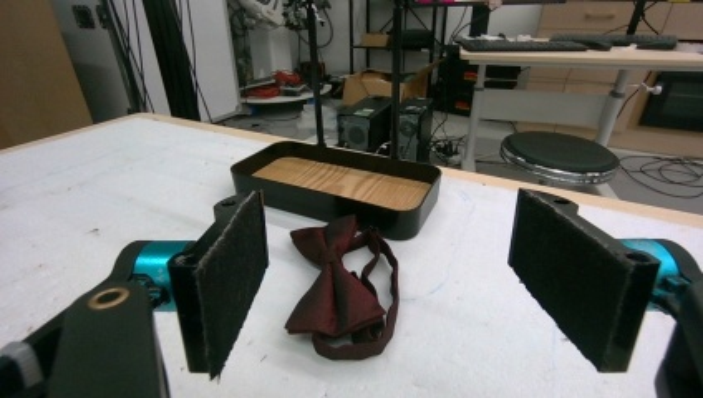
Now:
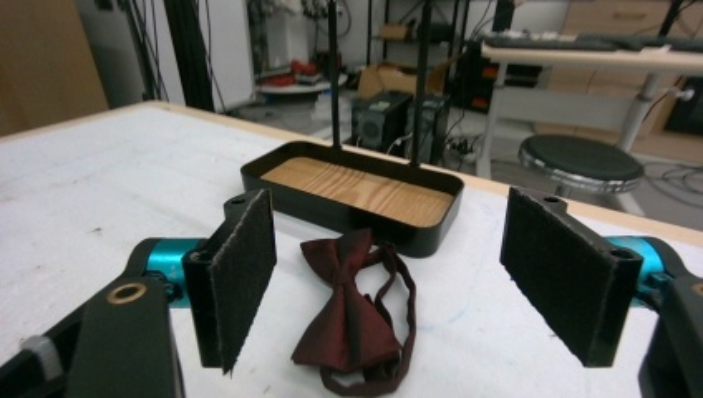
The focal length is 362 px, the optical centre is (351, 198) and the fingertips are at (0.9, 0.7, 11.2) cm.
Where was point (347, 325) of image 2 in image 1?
[335, 297]
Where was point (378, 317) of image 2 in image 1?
[364, 289]
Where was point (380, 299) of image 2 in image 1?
[366, 276]
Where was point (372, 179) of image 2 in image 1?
[356, 174]
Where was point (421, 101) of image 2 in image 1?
[402, 105]
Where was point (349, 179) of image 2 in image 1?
[334, 174]
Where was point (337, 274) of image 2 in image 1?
[325, 254]
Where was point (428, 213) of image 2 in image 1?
[409, 199]
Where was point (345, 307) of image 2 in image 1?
[333, 282]
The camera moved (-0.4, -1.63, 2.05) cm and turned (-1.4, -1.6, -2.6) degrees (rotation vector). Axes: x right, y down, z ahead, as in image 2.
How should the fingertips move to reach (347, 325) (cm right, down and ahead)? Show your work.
Match in image 1: (335, 297)
Lens distortion: small
With the camera's turn undone = (335, 297) rotated by (1.4, 1.6, 2.6) degrees = (341, 287)
Parallax in y = 287 - 325 = -38 px
Pixels from centre = 287 - 198 = 89 px
Depth = (focal length × move down - pixels from centre × move ahead) / parallax = (362 × (-1.63) - 89 × 2.05) / (-38) = (-590.06 - 182.45) / (-38) = -772.51 / (-38) = 20.3 cm
Right of the camera = (x - centre x) × depth / focal length = (347 - 351) × 20.3 / 362 = -0.2 cm
Down from the camera = (y - centre y) × depth / focal length = (325 - 198) × 20.3 / 362 = 7.1 cm
Offset = (right, down, depth) - fingertips = (-0.2, 7.1, 20.3) - (0.9, 0.7, 11.2) = (-1.1, 6.4, 9.1) cm
Between the fingers? no
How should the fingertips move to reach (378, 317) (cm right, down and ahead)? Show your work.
Match in image 1: (364, 289)
Lens distortion: small
With the camera's turn undone = (364, 289) rotated by (1.4, 1.6, 2.6) degrees = (370, 280)
Parallax in y = 280 - 317 = -37 px
Pixels from centre = 280 - 198 = 82 px
Depth = (focal length × move down - pixels from centre × move ahead) / parallax = (362 × (-1.63) - 82 × 2.05) / (-37) = (-590.06 - 168.1) / (-37) = -758.16 / (-37) = 20.5 cm
Right of the camera = (x - centre x) × depth / focal length = (378 - 351) × 20.5 / 362 = 1.5 cm
Down from the camera = (y - centre y) × depth / focal length = (317 - 198) × 20.5 / 362 = 6.7 cm
Offset = (right, down, depth) - fingertips = (1.5, 6.7, 20.5) - (0.9, 0.7, 11.2) = (0.6, 6.0, 9.3) cm
Between the fingers? no
